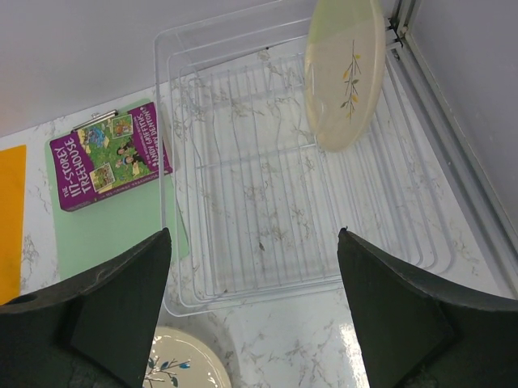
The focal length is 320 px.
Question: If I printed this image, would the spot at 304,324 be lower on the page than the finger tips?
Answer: Yes.

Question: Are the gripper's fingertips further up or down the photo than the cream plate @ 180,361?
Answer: The gripper's fingertips are further up in the photo.

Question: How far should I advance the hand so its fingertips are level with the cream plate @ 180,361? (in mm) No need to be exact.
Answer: 25 millimetres in the pointing direction.

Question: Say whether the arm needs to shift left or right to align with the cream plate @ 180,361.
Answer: The answer is left.

